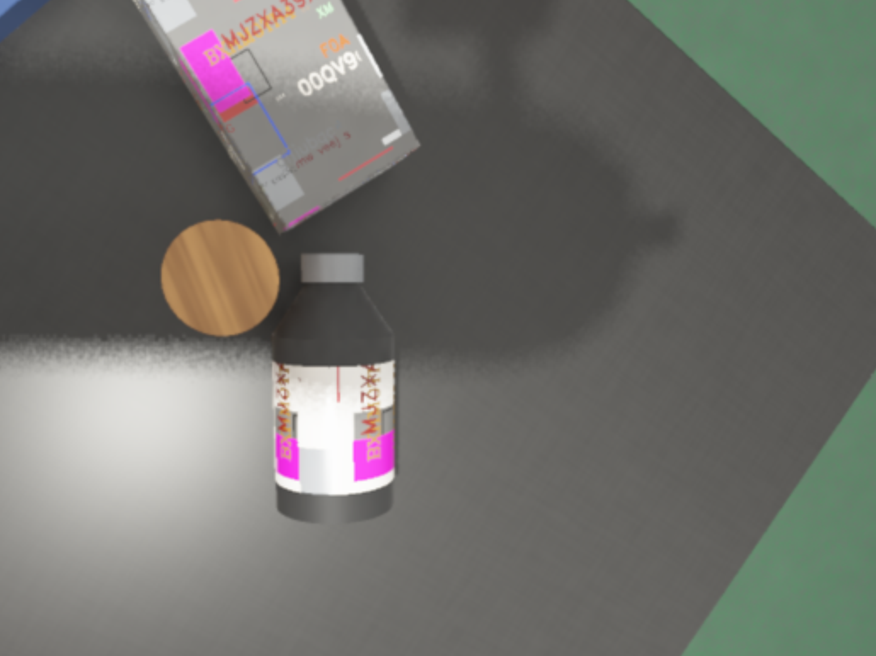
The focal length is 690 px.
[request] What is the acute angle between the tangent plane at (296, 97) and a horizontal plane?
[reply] about 0 degrees
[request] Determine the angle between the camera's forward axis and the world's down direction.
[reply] about 16 degrees
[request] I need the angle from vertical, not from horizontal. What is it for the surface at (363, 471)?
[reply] about 70 degrees
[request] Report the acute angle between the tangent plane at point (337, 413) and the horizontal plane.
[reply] about 3 degrees
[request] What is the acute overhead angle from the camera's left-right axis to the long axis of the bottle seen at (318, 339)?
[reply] about 89 degrees
